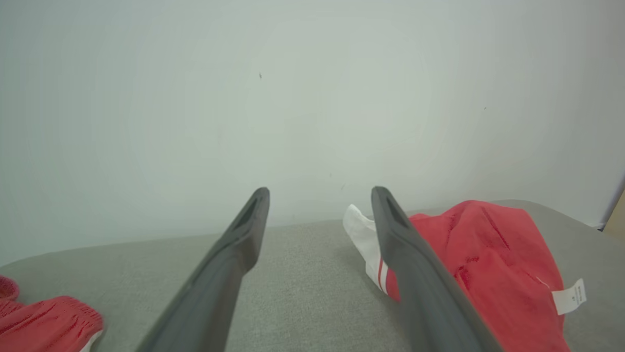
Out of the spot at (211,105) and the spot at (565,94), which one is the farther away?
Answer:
spot at (565,94)
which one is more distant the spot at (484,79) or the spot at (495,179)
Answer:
spot at (495,179)
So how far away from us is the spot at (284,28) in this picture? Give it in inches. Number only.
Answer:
18.9
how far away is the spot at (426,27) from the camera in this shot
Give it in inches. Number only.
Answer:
21.4
